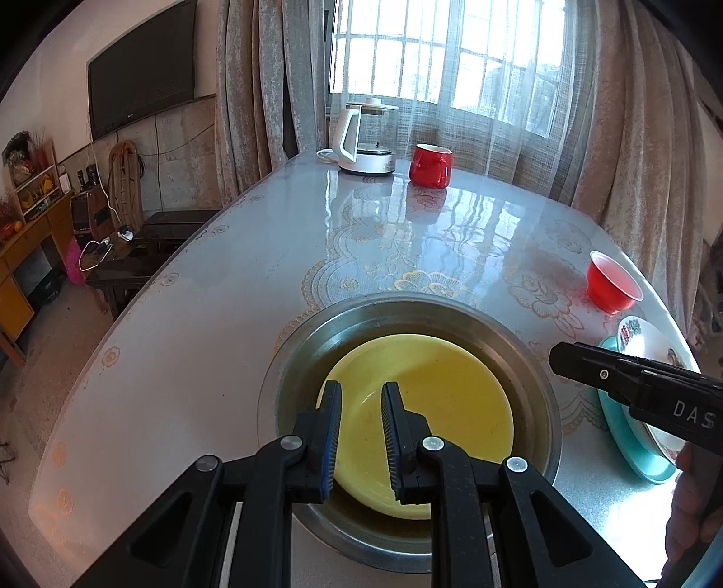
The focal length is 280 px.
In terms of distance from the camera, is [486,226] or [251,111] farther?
[251,111]

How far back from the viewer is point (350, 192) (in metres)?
0.478

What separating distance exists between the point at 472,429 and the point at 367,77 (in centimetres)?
120.8

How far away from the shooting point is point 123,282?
84.2 centimetres

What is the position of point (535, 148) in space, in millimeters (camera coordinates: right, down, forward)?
(701, -669, 792)

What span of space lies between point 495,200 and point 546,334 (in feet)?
1.381

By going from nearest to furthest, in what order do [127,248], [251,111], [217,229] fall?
[217,229] < [251,111] < [127,248]

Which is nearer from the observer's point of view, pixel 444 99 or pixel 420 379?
pixel 420 379

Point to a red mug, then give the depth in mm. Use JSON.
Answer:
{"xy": [430, 166], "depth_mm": 497}

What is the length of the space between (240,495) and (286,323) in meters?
0.189

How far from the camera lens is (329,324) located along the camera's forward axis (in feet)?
0.581

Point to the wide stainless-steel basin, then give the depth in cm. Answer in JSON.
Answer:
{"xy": [529, 362], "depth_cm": 16.2}

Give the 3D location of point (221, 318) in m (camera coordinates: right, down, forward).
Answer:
(-0.132, 0.002, 0.242)

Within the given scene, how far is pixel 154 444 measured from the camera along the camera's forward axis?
14.9 cm

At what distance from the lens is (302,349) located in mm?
162

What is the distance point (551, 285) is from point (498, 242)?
11.3cm

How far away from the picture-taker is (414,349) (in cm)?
18.0

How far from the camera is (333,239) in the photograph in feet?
1.155

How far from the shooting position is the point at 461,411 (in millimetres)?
163

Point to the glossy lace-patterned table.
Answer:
(226, 290)
